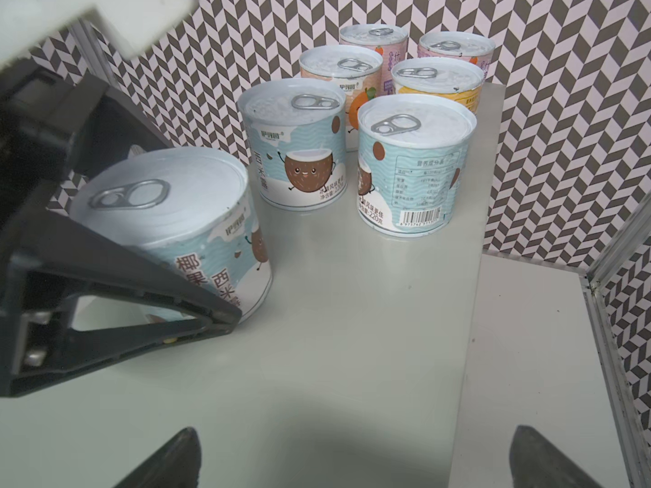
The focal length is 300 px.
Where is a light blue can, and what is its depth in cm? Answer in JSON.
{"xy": [416, 130], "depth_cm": 18.2}
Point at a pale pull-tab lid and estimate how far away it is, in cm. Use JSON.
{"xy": [143, 194], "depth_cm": 13.6}
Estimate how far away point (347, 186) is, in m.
0.26
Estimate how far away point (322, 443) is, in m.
0.13
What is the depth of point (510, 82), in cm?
50.6
